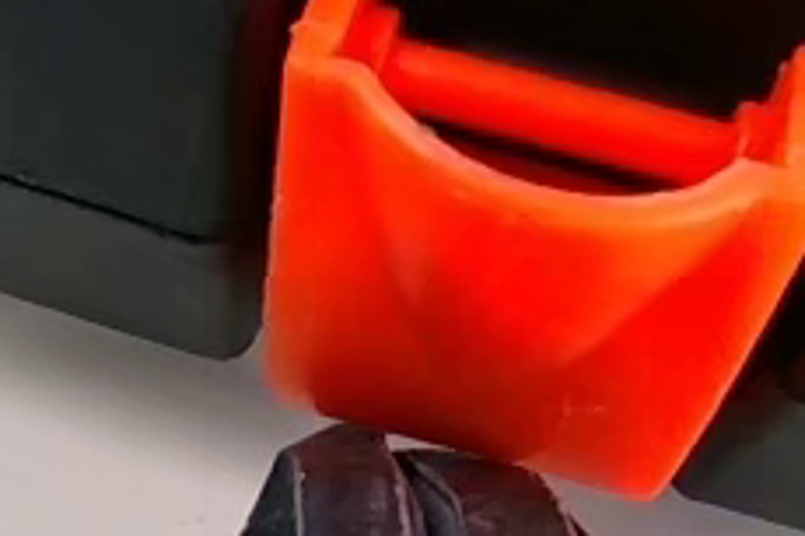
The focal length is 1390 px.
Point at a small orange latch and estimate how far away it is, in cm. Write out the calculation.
Position in the image: (547, 253)
Endpoints: (277, 160), (790, 287)
Span in pixels = sqrt((790 - 277)^2 + (287 - 160)^2) = 528 px
Physical span: about 2.6 cm
Depth = focal length * physical span / span in pixels = 1390 * 2.6 / 528 = 6.8 cm
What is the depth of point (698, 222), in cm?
6.3
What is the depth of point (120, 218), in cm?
8.6
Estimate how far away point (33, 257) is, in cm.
9.7
